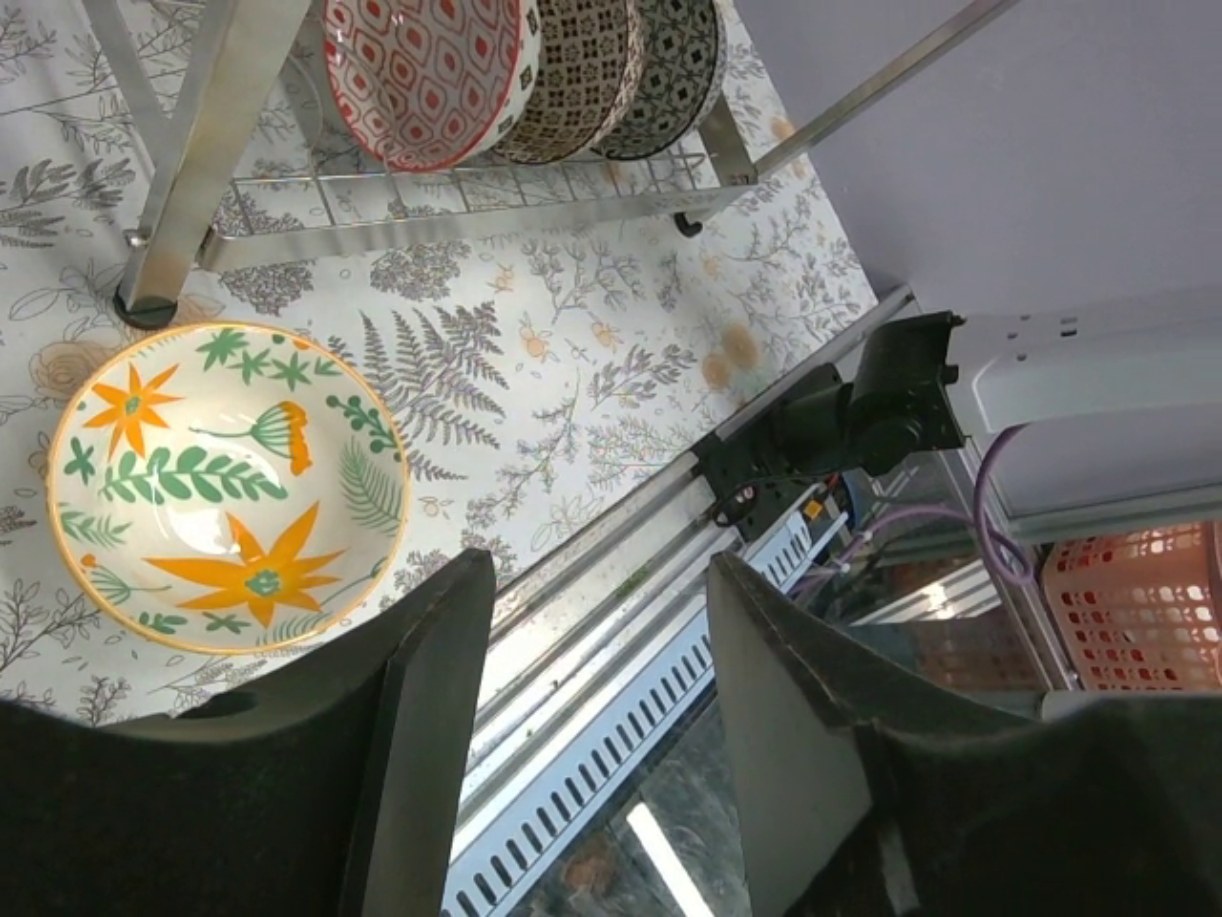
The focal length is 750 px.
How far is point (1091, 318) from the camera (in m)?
0.407
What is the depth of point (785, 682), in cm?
8.7
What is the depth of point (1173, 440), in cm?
68.4
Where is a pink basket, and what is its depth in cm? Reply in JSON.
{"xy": [1131, 597], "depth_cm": 74.5}
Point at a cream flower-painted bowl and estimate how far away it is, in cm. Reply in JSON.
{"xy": [226, 476], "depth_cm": 30.7}
